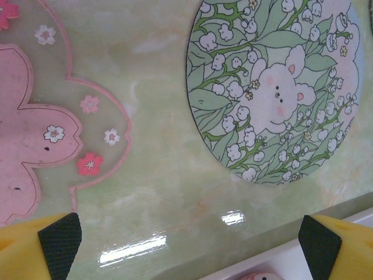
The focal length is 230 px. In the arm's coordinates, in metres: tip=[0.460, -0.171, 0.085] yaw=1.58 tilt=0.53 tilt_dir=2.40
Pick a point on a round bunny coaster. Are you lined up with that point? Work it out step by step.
Round bunny coaster: pixel (274, 87)
Where the gripper would land: (153, 171)
Error right in the picture ≈ 0.097 m
Error up in the picture ≈ 0.060 m
Picture right, in the arm's axes = (cos(yaw), sin(yaw)) = (cos(1.58), sin(1.58)) = (-0.009, 1.000)
Picture up, in the arm's axes = (-sin(yaw), cos(yaw)) = (-1.000, -0.009)
Move = error right × picture right + error up × picture up = 0.097 × (-0.009, 1.000) + 0.060 × (-1.000, -0.009) = (-0.061, 0.096) m
Target = tip + move = (0.460, -0.171) + (-0.061, 0.096) = (0.399, -0.075) m
Length of the move = √((-0.061)² + 0.096²) = 0.114 m
Lined up (within 0.02 m)? 0.114 ≥ 0.02, so no
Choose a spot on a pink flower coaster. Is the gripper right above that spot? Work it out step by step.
Pink flower coaster: pixel (23, 152)
Where the gripper would land: (153, 171)
Error right in the picture ≈ -0.075 m
Error up in the picture ≈ 0.019 m
Picture right, in the arm's axes = (cos(yaw), sin(yaw)) = (cos(1.58), sin(1.58)) = (-0.009, 1.000)
Picture up, in the arm's axes = (-sin(yaw), cos(yaw)) = (-1.000, -0.009)
Move = error right × picture right + error up × picture up = -0.075 × (-0.009, 1.000) + 0.019 × (-1.000, -0.009) = (-0.018, -0.075) m
Target = tip + move = (0.460, -0.171) + (-0.018, -0.075) = (0.442, -0.246) m
Length of the move = √((-0.018)² + (-0.075)²) = 0.077 m
Lined up (within 0.02 m)? 0.077 ≥ 0.02, so no
